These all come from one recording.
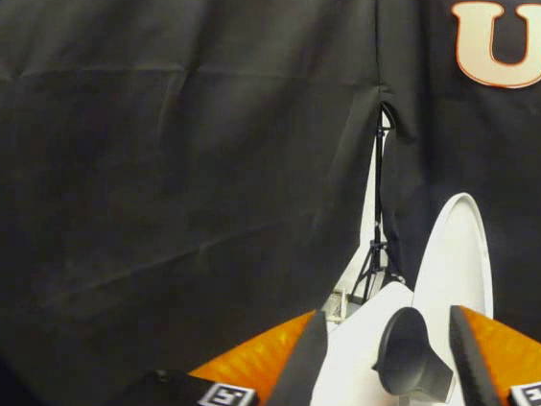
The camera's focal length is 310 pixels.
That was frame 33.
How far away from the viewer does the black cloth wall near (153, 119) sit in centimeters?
60.1
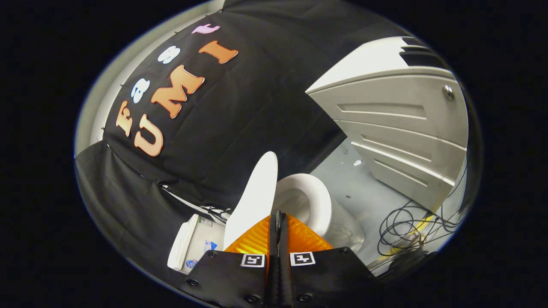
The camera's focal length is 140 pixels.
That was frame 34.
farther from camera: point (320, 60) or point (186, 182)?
point (186, 182)
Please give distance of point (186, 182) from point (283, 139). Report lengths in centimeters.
100.6
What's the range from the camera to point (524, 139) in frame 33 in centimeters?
67.5
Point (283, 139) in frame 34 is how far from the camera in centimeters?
110.8
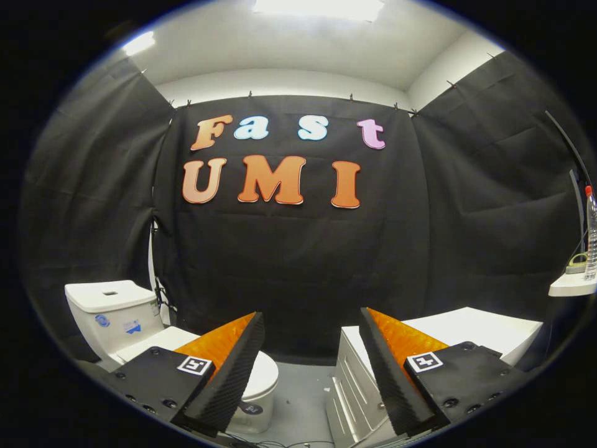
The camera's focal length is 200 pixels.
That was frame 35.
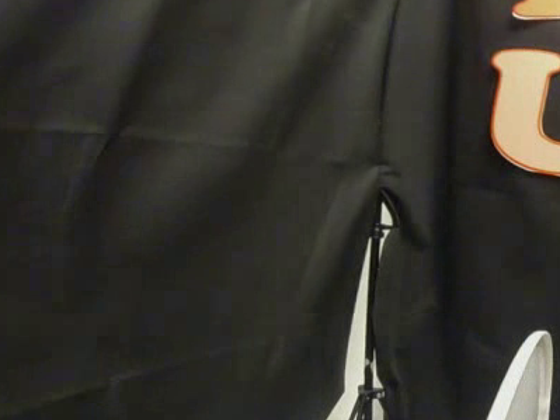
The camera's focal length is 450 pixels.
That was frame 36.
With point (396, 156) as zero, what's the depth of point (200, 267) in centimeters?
-31.2
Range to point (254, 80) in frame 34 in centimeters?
85.9
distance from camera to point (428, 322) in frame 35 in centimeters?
54.5
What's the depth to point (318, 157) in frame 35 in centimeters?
119.1
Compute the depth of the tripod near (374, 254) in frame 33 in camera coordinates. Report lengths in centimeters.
135.2
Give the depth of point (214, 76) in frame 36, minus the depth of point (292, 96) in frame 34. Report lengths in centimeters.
-16.3
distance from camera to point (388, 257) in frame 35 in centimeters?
112.9
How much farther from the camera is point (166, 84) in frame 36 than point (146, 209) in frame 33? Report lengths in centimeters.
10.7
